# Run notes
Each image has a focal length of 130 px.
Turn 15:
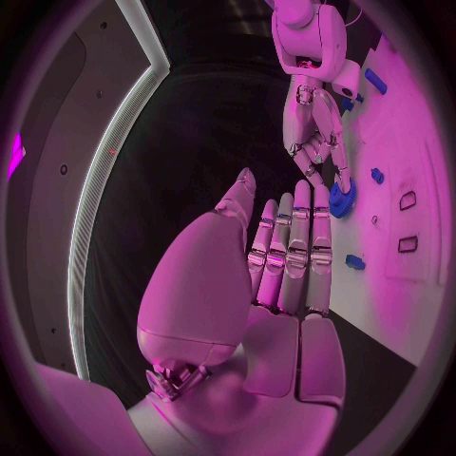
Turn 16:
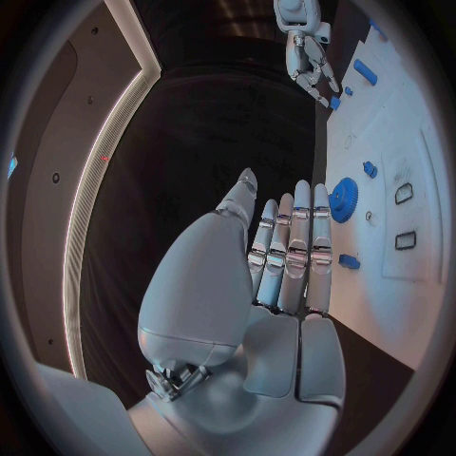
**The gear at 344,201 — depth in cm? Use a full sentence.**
The depth of the gear at 344,201 is 14.5 cm.

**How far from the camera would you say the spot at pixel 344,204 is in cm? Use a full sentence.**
Seen from the camera, the spot at pixel 344,204 lies at a depth of 14.6 cm.

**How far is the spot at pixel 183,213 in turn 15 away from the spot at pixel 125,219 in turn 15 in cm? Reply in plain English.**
Straight-line distance, the spot at pixel 183,213 in turn 15 to the spot at pixel 125,219 in turn 15: 50.9 cm.

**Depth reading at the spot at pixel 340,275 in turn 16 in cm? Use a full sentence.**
The distance from the camera to the spot at pixel 340,275 in turn 16 comes out to 13.5 cm.

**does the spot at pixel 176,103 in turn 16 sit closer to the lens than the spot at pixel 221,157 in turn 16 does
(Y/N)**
N

